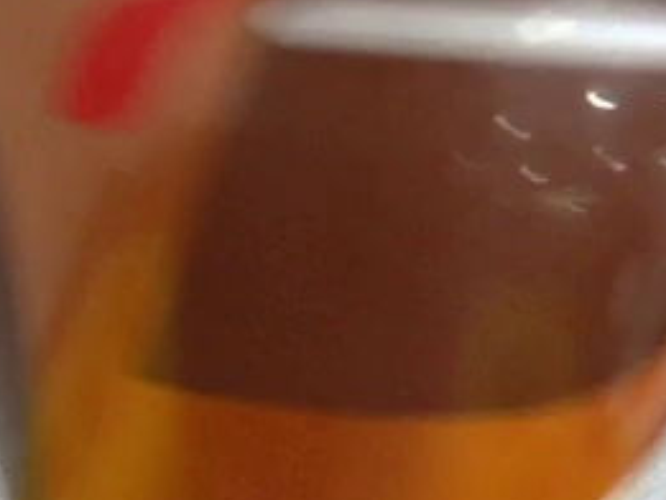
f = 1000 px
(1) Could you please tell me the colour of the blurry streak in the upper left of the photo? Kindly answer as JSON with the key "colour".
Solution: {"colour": "red"}
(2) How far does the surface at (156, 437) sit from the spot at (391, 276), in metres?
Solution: 0.016 m
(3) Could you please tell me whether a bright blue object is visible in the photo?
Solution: No, there is no bright blue object visible in the photo.
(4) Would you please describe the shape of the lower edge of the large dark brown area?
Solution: It is a gentle curve that bows downward.
